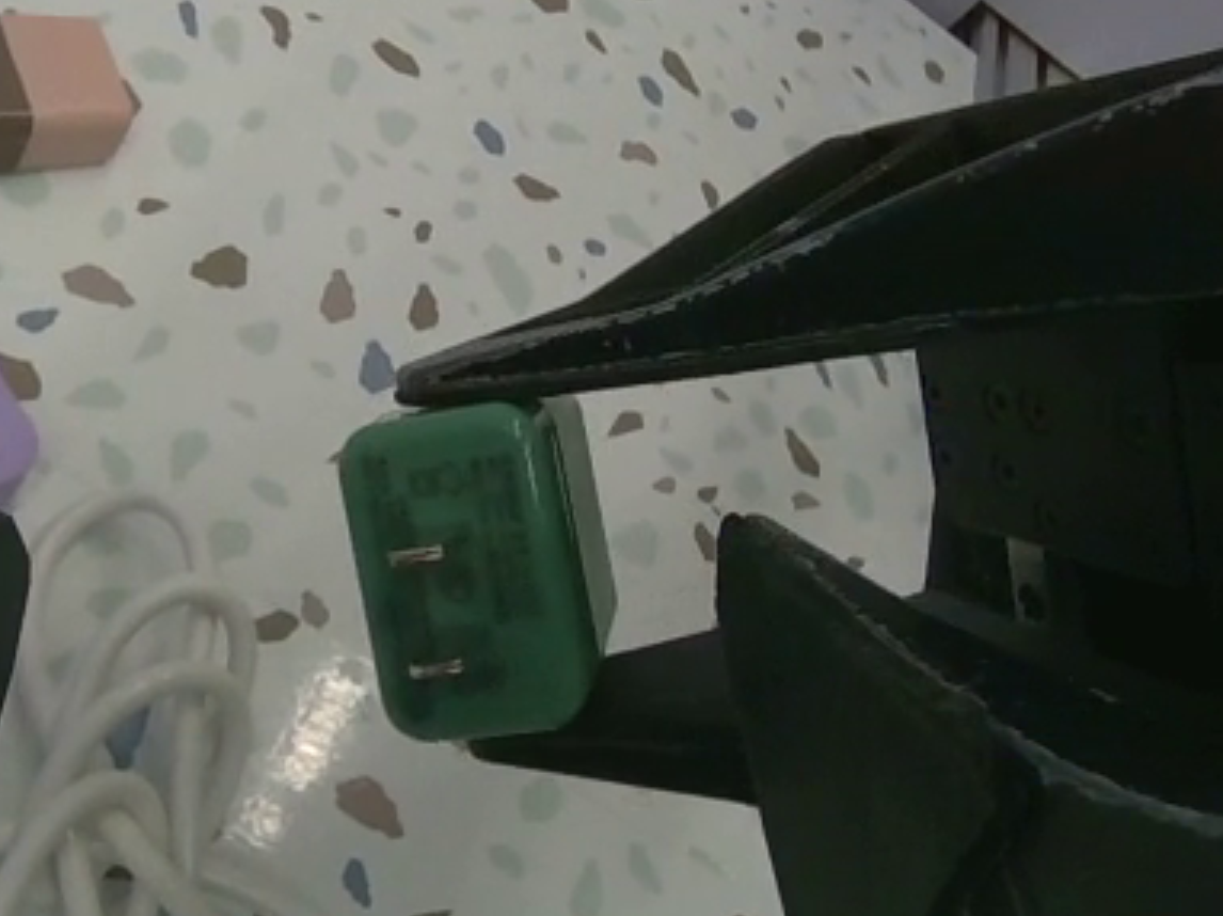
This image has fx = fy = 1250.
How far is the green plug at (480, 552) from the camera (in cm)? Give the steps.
Physical size ≈ 4.1 cm
Edges: (455, 412), (514, 733)
Size in pixels = sqrt((514 - 455)^2 + (733 - 412)^2) = 326 px
Distance = focal length * physical size / size in pixels = 1250 * 4.1 / 326 = 15.7 cm
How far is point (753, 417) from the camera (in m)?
0.460
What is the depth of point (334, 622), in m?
0.341
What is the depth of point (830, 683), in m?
0.107
